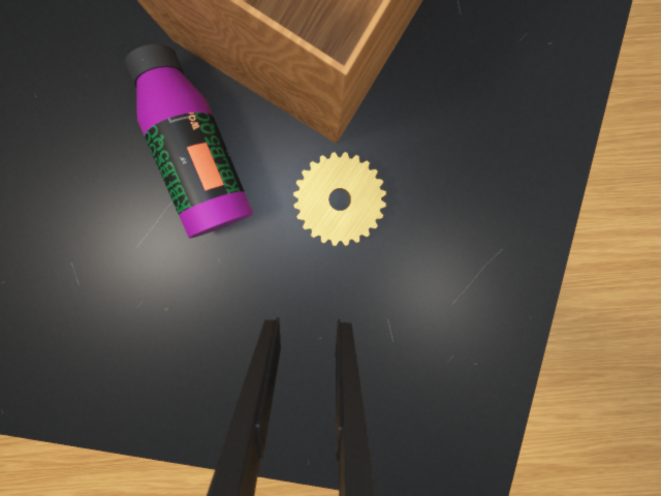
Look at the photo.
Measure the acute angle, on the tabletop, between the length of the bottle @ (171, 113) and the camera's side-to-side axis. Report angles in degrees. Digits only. 68
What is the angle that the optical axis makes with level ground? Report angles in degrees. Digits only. 84
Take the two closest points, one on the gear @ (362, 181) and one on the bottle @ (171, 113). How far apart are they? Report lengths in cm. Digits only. 2.7
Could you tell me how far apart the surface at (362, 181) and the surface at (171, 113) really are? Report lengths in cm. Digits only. 12.0
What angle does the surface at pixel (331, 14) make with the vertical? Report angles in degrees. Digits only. 90
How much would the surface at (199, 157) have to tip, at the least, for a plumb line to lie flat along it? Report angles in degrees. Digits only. 65
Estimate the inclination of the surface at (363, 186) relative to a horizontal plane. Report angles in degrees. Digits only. 0
